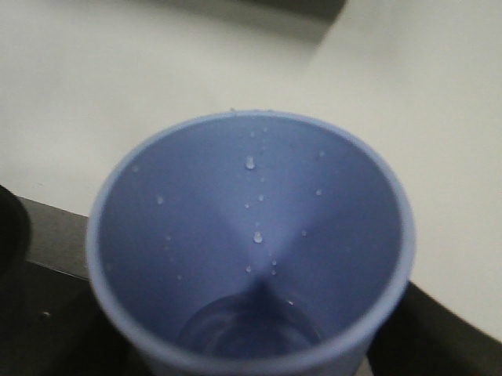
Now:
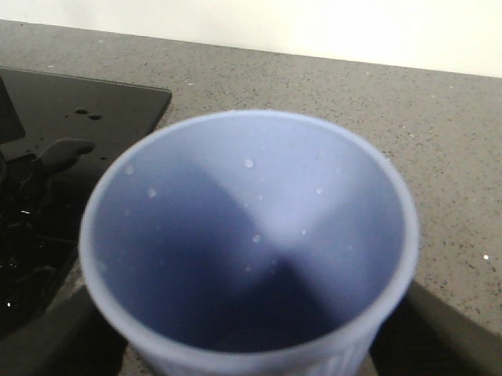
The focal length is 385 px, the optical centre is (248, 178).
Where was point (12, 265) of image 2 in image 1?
out of view
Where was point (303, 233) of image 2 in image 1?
moved
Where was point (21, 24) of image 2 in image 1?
[49, 209]
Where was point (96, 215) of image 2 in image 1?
on the gripper
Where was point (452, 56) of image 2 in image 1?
hidden
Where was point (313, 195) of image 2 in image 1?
moved
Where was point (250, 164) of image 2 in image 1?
moved
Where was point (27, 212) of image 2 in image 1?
out of view
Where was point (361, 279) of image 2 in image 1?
moved
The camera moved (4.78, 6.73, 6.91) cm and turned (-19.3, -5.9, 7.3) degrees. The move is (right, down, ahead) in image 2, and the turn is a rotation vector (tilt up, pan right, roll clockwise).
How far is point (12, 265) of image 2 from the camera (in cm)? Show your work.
In image 1: out of view, so can't triangulate
Depth ~ 21.3 cm
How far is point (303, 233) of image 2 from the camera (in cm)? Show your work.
In image 1: it moved, so can't triangulate
Depth ~ 12.2 cm
